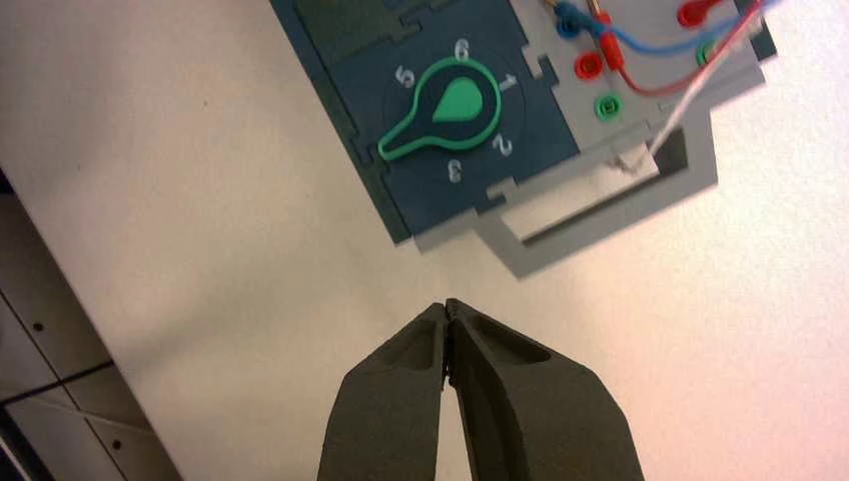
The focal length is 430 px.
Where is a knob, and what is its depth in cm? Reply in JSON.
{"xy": [446, 105], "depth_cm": 20.3}
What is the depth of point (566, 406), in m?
0.073
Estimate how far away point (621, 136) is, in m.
0.222
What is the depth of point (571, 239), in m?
0.230
